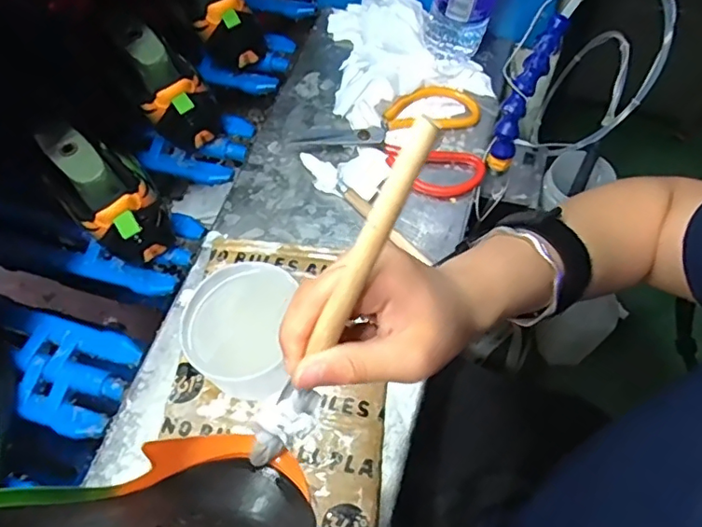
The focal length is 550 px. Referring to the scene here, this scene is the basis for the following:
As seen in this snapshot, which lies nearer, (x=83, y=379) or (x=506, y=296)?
(x=506, y=296)

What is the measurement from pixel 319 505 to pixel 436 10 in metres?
0.50

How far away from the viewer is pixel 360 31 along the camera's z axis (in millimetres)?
645

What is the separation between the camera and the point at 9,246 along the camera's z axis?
0.61 m

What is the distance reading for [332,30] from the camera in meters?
0.67

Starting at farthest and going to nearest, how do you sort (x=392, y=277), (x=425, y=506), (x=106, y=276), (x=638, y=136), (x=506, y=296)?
(x=638, y=136)
(x=106, y=276)
(x=425, y=506)
(x=506, y=296)
(x=392, y=277)

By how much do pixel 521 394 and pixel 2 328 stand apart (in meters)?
0.51

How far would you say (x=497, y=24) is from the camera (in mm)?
637

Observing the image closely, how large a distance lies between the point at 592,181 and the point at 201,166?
17.93 inches

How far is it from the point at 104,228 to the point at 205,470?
0.29 metres

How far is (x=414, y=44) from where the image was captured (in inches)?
24.63

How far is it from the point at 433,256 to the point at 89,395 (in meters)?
0.35

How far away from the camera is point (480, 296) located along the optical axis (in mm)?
292

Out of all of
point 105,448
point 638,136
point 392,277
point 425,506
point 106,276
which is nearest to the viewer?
point 392,277

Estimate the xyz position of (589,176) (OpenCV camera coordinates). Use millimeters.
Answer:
(280, -102, 636)

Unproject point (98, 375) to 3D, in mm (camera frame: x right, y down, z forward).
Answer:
(-233, 103, 517)

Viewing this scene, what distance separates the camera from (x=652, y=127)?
1508 mm

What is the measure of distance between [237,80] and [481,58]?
11.87 inches

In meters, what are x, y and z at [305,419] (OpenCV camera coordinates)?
(-0.022, 0.074, 0.266)

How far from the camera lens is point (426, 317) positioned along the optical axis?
0.25 metres

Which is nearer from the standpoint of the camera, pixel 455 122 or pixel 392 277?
pixel 392 277

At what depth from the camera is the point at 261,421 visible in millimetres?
268

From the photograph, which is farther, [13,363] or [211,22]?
[211,22]
